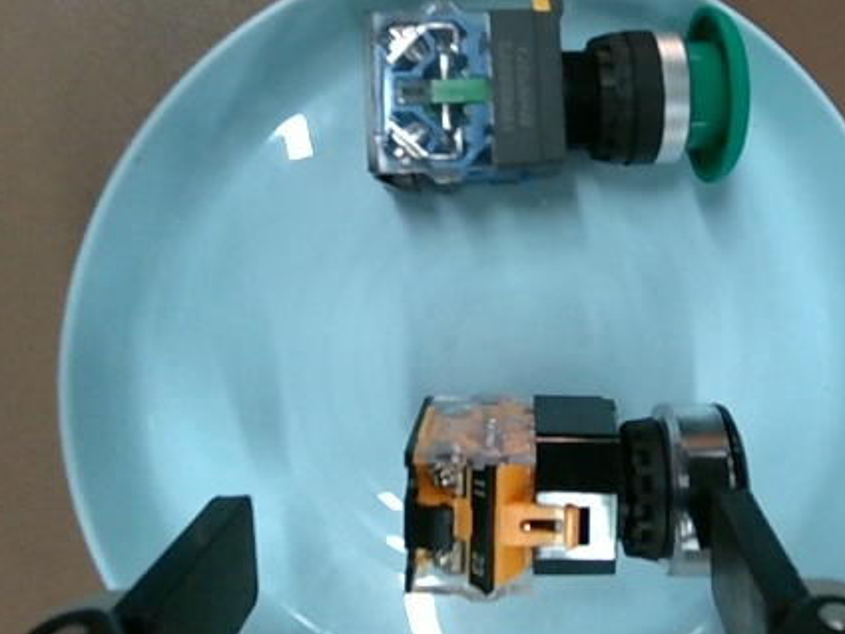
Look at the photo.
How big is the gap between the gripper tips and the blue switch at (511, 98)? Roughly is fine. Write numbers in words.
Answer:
Nine centimetres.
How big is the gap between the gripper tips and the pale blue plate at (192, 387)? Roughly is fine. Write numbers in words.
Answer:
Seven centimetres.
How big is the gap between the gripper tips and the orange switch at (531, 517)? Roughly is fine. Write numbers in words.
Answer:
Two centimetres.
